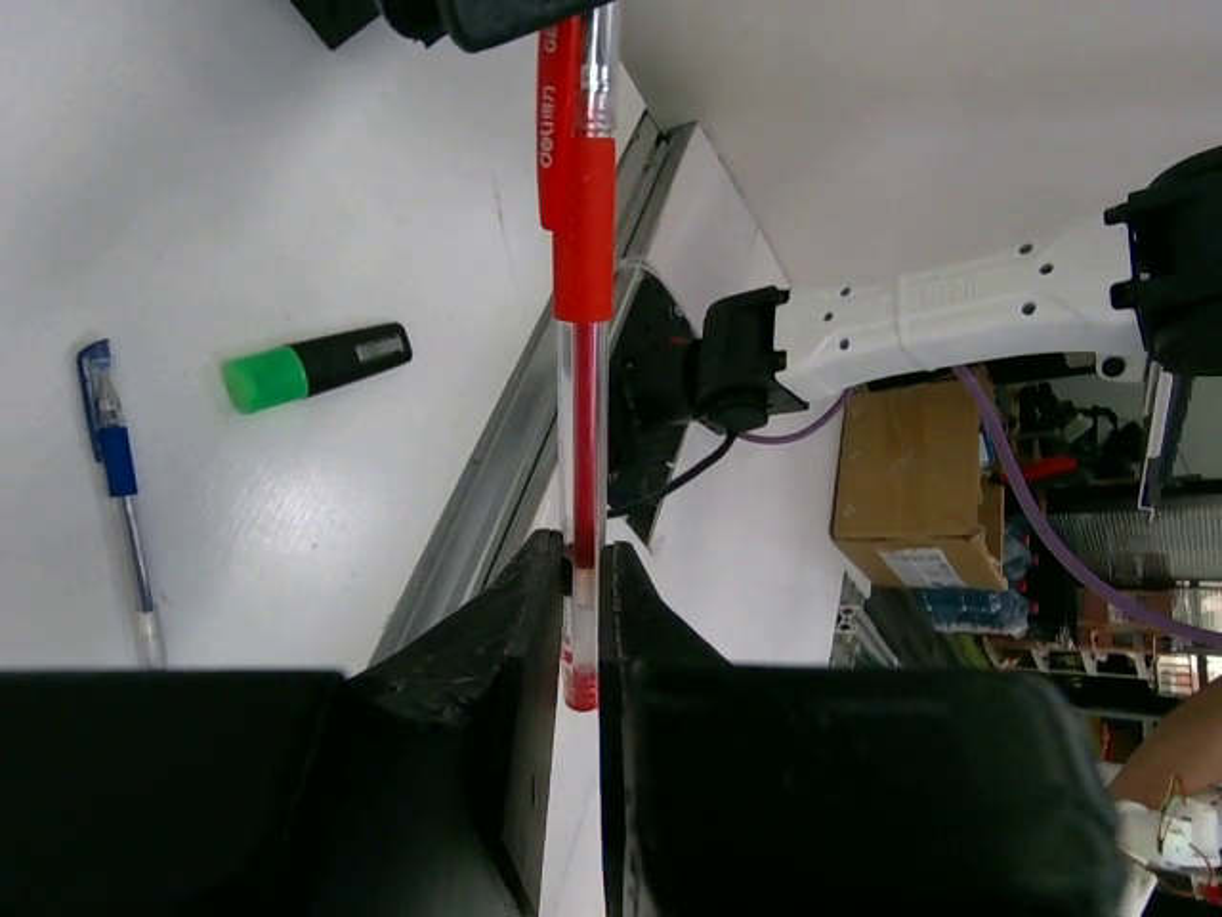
Query: narrower than 1 cm, the green highlighter located at (298, 371)?
Result: No.
Query: Is the pen located at (104, 411) farther from the camera than the green highlighter located at (298, 371), or is it the other way around?
Result: The green highlighter.
